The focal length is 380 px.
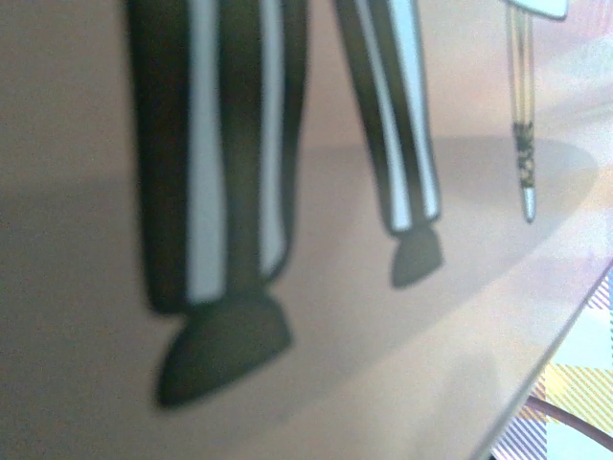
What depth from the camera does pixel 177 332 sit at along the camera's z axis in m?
0.064
